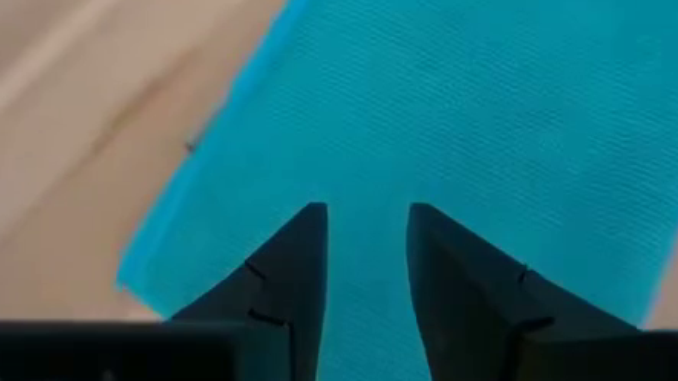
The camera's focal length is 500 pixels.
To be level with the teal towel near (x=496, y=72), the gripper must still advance 6 centimetres.
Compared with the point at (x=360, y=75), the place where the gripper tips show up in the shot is lower.
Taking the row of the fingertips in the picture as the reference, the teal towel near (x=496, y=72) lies above it.
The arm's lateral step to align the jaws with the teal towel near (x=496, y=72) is 5 centimetres to the right.
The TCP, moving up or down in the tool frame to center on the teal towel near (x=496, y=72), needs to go 2 centimetres up.
